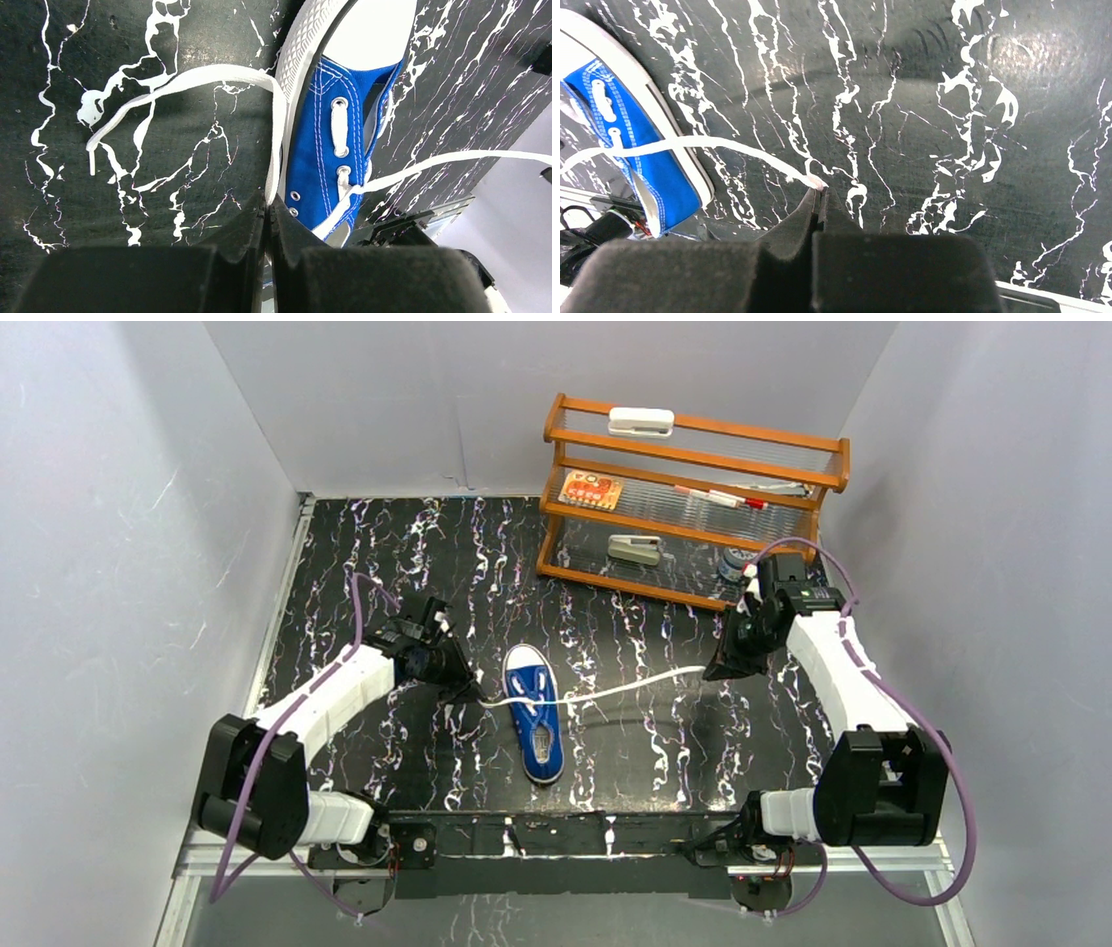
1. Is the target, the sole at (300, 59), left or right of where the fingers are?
Right.
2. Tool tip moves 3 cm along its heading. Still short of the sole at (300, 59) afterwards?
Yes.
